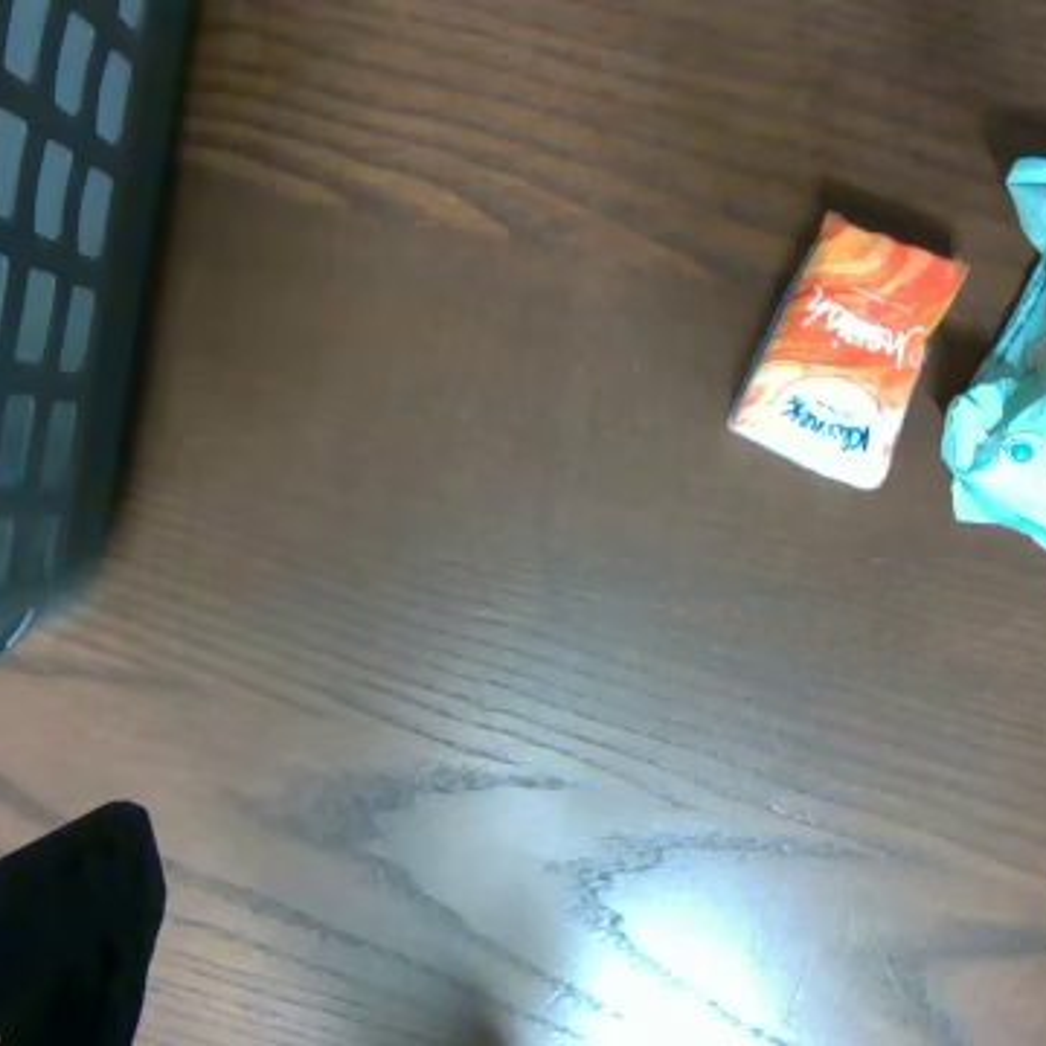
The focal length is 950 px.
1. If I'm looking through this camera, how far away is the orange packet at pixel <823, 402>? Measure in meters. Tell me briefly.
From the viewpoint of this photo, the orange packet at pixel <823, 402> is 0.288 meters away.
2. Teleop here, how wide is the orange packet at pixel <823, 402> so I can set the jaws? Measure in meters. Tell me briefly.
The real width of the orange packet at pixel <823, 402> is roughly 0.047 meters.
